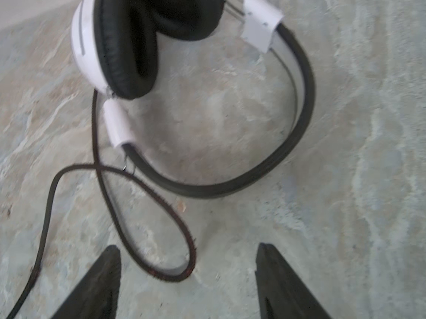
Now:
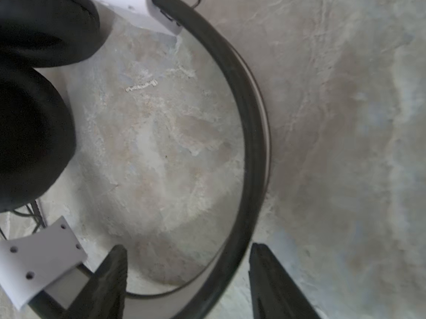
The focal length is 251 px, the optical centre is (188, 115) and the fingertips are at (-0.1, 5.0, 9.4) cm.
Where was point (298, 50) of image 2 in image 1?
[329, 91]
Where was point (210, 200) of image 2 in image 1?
[250, 148]
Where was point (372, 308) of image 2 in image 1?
[331, 224]
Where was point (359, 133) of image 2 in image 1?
[348, 139]
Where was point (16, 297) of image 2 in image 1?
[116, 137]
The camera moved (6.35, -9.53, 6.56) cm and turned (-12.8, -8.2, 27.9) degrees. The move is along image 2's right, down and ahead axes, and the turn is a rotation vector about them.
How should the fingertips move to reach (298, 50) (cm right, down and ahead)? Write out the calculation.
In image 1: (329, 91)
Lens distortion: small
With the camera's turn undone = (329, 91) rotated by (12.8, 8.2, -27.9) degrees = (345, -58)
Shift in y = -58 - 50 = -108 px
Pixels from centre = -58 - 115 = -173 px
Depth = (focal length · move down - pixels from centre · move ahead) / shift = (251 · (-9.53) - (-173) · 6.56) / (-108) = (-2392.03 - (-1134.88)) / (-108) = -1257.15 / (-108) = 11.6 cm
Right of the camera ≈ 5.1 cm
Down from the camera ≈ -2.8 cm
From the fingertips = (right, down, depth) - fingertips = (5.1, -2.8, 11.6) - (-0.1, 5.0, 9.4) = (5.2, -7.8, 2.2) cm
Between the fingers? no
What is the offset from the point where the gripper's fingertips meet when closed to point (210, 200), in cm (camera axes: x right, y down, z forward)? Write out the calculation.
In image 1: (250, 148)
Lens distortion: small
With the camera's turn undone = (250, 148) rotated by (12.8, 8.2, -27.9) degrees = (284, 50)
Shift in y = 50 - 200 = -150 px
Pixels from centre = 50 - 115 = -65 px
Depth = (focal length · move down - pixels from centre · move ahead) / shift = (251 · (-9.53) - (-65) · 6.56) / (-150) = (-2392.03 - (-426.4)) / (-150) = -1965.63 / (-150) = 13.1 cm
Right of the camera ≈ 1.2 cm
Down from the camera ≈ 4.2 cm
From the fingertips = (right, down, depth) - fingertips = (1.2, 4.2, 13.1) - (-0.1, 5.0, 9.4) = (1.3, -0.8, 3.7) cm
Between the fingers? no
